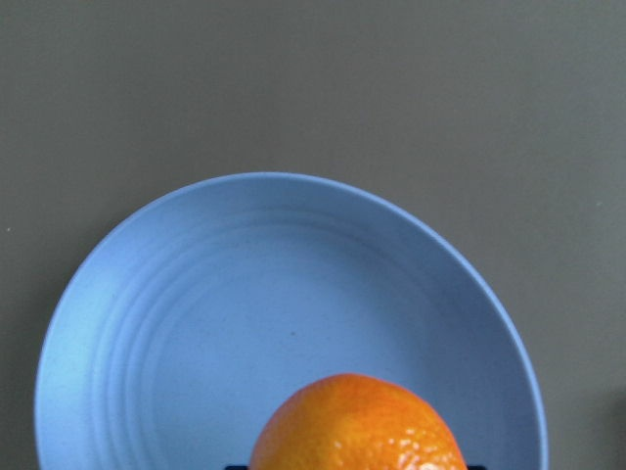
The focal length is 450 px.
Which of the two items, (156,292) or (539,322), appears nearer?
(539,322)

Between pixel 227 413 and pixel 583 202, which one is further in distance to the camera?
pixel 227 413

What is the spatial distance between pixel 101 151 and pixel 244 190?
96 mm

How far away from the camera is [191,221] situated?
21.3 centimetres

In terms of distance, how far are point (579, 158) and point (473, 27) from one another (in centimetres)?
7.7

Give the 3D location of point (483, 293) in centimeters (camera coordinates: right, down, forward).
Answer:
(7.2, 2.5, 19.2)

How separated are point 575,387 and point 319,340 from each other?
0.384 ft

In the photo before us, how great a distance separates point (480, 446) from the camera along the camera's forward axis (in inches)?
8.06

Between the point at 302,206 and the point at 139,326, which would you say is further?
the point at 139,326

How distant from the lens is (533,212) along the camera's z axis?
20.6 cm

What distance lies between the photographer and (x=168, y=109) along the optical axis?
23.7cm

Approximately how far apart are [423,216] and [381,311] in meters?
0.049

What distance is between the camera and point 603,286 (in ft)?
0.657

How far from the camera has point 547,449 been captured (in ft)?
0.618

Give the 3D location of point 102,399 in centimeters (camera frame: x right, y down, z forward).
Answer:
(-10.7, 8.4, 22.8)

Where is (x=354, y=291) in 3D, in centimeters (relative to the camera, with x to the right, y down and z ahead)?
(1.9, 2.8, 21.6)

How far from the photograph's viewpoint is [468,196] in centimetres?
21.1

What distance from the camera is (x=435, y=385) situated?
211mm

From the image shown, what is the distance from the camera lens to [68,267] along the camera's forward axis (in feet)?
0.809

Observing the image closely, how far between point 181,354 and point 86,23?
18.5cm

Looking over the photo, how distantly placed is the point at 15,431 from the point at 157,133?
0.185 m
